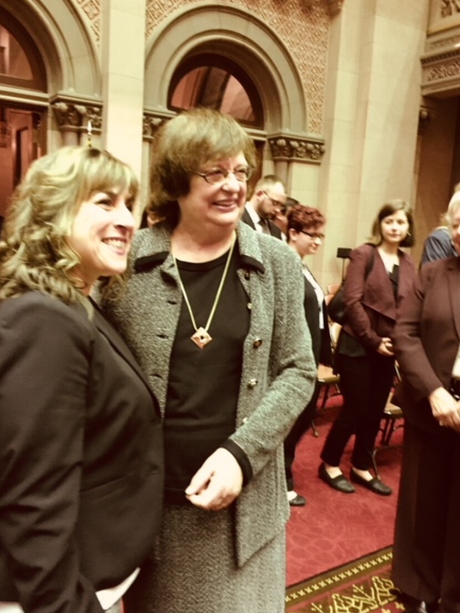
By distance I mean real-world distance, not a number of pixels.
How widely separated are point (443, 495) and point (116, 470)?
1.68 metres

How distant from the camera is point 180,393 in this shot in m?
1.28

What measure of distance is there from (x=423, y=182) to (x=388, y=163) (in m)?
1.23

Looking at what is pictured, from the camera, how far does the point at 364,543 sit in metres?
2.95

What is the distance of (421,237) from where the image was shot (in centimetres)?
787

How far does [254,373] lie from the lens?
1300mm

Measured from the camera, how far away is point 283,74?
609 cm

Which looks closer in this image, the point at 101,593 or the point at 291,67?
the point at 101,593

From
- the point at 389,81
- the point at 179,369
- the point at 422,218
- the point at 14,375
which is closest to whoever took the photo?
the point at 14,375

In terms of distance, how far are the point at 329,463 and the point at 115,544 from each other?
2.73 meters

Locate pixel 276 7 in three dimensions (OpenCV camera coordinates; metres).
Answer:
(0.53, -3.42, 5.93)

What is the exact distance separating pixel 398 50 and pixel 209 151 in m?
6.40

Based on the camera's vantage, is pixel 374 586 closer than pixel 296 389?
No

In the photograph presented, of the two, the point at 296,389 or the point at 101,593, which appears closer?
the point at 101,593

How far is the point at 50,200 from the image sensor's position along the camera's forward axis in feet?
3.40

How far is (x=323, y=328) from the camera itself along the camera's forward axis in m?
3.24

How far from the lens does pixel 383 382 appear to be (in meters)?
3.47

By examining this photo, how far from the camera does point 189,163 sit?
126 centimetres

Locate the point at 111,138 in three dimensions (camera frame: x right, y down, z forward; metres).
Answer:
(-1.13, -1.60, 4.92)

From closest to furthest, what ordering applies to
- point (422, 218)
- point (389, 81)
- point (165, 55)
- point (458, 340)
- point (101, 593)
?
point (101, 593) → point (458, 340) → point (165, 55) → point (389, 81) → point (422, 218)

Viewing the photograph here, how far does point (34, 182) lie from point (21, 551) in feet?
2.26

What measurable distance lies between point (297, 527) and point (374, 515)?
0.52m

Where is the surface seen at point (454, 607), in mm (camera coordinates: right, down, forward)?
(938, 1261, 2205)
